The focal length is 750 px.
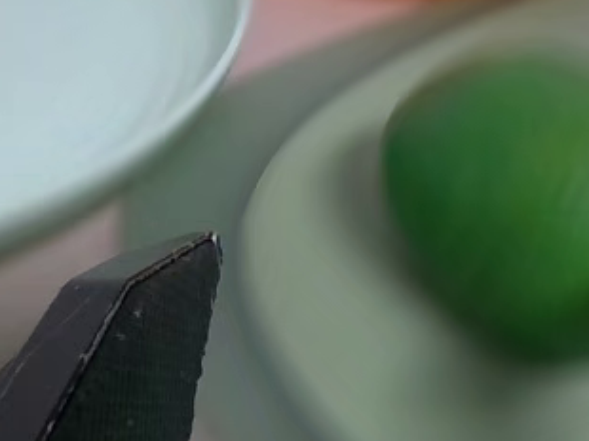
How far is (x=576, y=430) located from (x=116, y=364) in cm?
8.1

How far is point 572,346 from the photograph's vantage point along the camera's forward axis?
4.39 inches

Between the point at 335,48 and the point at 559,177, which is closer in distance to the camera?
the point at 559,177

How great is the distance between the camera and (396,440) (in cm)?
11.6

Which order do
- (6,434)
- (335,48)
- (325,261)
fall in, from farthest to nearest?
(335,48), (325,261), (6,434)

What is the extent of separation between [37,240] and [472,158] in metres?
0.086

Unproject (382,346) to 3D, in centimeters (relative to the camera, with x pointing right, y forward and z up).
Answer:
(1.5, 12.9, -2.2)

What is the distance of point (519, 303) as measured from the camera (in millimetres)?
111

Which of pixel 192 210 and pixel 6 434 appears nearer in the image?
pixel 6 434

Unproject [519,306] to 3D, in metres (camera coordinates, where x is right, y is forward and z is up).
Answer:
(0.034, 0.111, -0.013)

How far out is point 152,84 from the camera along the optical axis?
0.179 meters

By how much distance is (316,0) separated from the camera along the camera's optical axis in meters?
0.214

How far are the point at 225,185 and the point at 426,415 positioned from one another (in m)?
0.065

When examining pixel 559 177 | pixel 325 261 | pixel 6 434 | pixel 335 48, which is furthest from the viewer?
pixel 335 48

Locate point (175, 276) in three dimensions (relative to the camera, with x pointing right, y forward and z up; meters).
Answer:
(-0.013, 0.090, -0.006)

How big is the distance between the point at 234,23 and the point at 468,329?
0.092 metres

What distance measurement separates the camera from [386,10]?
0.700ft

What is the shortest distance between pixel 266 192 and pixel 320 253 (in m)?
0.017

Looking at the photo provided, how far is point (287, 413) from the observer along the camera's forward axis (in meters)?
0.134

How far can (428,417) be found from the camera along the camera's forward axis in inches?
4.72

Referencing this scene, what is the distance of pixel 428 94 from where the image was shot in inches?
5.11

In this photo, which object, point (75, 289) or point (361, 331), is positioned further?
point (361, 331)
